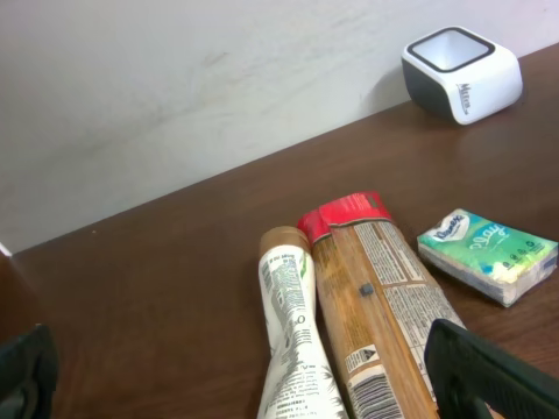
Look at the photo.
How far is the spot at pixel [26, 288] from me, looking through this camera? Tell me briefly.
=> From where the picture was taken, the spot at pixel [26, 288] is about 549 mm away.
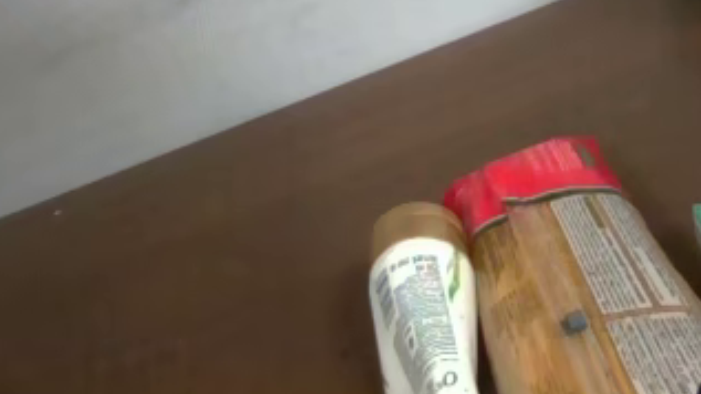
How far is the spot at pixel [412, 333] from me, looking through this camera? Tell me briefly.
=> From where the picture was taken, the spot at pixel [412, 333] is about 284 mm away.
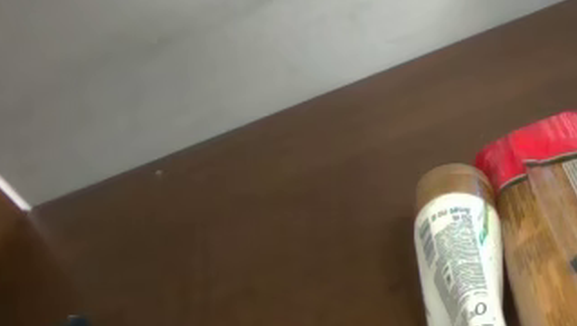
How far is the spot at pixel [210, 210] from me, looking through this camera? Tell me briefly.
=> From where the picture was taken, the spot at pixel [210, 210] is about 553 mm away.
